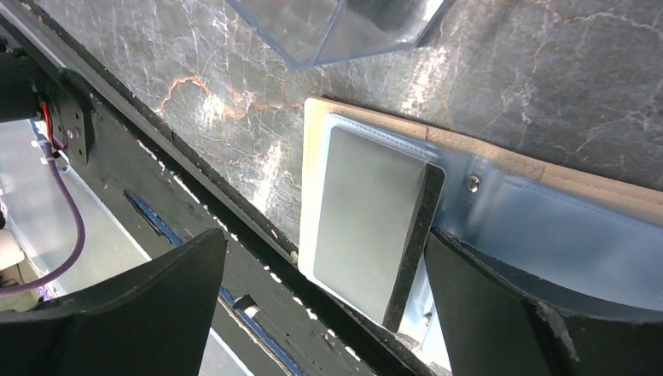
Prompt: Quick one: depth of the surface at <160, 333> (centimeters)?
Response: Around 9.1 cm.

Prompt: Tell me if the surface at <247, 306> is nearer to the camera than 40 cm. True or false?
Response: True.

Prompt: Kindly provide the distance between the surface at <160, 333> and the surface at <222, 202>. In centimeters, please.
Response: Around 17.2 cm.

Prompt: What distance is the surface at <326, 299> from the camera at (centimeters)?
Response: Around 23.0 cm.

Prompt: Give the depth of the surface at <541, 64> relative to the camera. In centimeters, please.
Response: Around 11.6 cm.

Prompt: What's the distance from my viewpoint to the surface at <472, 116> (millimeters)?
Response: Around 134 mm.

